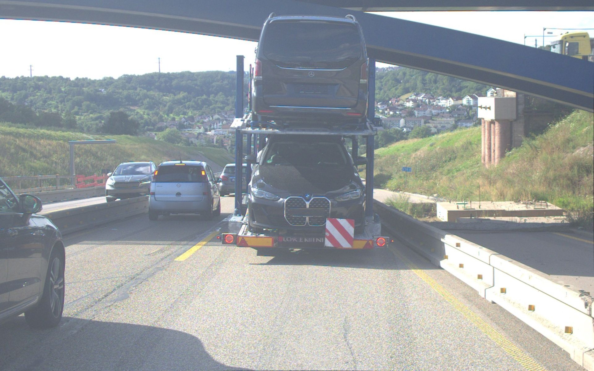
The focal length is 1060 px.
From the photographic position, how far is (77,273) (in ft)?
47.2

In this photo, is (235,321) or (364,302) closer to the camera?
(235,321)

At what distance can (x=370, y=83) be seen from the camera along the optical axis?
16.2 m

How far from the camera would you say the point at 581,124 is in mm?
53642

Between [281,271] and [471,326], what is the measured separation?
5.25 metres

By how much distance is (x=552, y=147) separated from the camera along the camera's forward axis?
1954 inches

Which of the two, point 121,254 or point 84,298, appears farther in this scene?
point 121,254

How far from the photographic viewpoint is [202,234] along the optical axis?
22.4 meters

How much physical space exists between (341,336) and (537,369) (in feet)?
6.62

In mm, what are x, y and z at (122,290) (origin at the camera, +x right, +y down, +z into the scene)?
(-2040, 1277, 12518)

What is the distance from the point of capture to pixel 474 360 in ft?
27.2

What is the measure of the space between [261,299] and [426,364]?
13.1ft

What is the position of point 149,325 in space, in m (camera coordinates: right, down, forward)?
(-1.36, 1.34, 9.91)

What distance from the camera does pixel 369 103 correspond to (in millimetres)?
16223

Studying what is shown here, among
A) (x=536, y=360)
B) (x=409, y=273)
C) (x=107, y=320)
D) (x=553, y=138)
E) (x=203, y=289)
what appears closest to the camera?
(x=536, y=360)

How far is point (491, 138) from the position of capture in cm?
6454

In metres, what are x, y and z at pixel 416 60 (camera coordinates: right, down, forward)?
(3.86, -3.82, 33.58)

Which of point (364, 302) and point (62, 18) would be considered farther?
point (62, 18)

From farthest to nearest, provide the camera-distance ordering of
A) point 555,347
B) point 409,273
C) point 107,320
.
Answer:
point 409,273 > point 107,320 > point 555,347

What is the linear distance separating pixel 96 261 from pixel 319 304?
220 inches

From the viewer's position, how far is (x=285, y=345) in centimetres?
892

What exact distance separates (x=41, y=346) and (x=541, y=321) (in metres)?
4.39

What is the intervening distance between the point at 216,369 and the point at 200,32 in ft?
93.3
